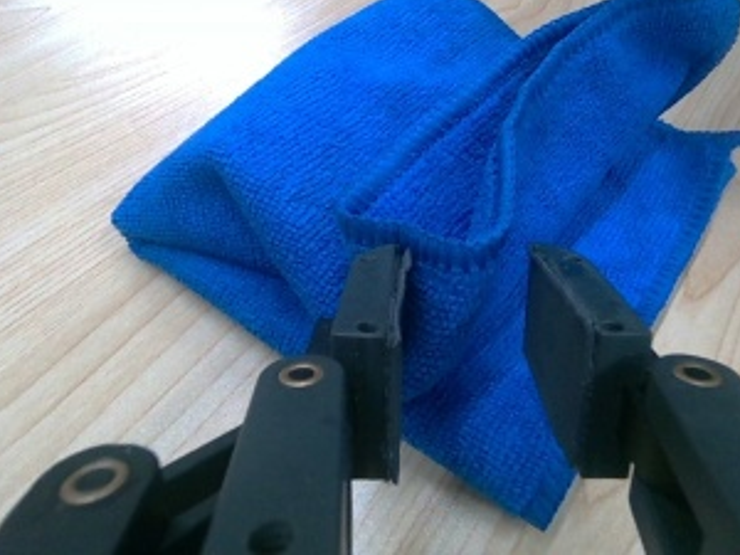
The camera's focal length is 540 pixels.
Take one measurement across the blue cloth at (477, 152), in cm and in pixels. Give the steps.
Actual span ≈ 13.9 cm
Edge pixels: (315, 40), (672, 286)
Span in pixels = √((672 − 315)² + (286 − 40)²) = 434 px
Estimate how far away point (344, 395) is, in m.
0.067
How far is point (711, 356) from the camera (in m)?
0.150
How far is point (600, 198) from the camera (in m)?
0.168
